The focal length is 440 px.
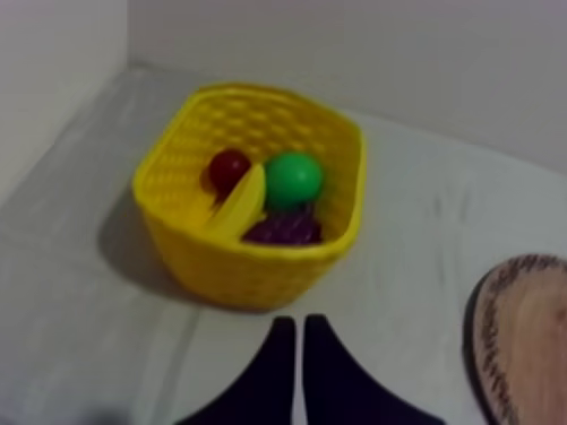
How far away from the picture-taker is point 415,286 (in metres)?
0.447

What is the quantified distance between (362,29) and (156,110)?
1.029ft

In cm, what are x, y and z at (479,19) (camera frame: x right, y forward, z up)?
(27.2, 52.4, 27.0)

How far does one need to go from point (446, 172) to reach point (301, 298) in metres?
0.310

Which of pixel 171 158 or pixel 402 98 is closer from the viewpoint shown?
pixel 171 158

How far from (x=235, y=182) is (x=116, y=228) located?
0.138 metres

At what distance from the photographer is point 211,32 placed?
2.035 ft

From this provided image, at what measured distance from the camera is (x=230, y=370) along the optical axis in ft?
1.166

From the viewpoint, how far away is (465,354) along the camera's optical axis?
38.9cm

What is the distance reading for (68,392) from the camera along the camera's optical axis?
1.030ft

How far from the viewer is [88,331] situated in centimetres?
35.7

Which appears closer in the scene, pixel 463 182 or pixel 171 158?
pixel 171 158

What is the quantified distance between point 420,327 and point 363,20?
41.4 centimetres

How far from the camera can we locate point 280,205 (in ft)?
1.455

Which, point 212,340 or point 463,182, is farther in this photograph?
point 463,182

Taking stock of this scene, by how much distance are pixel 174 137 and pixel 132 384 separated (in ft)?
0.759

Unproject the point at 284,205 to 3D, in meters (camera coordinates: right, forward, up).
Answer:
(0.001, 0.443, 0.007)

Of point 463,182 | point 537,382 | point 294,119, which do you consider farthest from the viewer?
point 463,182

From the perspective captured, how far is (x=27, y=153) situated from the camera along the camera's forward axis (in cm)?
46.8

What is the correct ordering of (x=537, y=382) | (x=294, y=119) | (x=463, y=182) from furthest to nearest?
(x=463, y=182) → (x=294, y=119) → (x=537, y=382)

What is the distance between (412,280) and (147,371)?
0.927 feet

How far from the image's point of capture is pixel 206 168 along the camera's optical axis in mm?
473

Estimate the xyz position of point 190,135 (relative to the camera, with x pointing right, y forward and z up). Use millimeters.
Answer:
(-95, 439, 79)
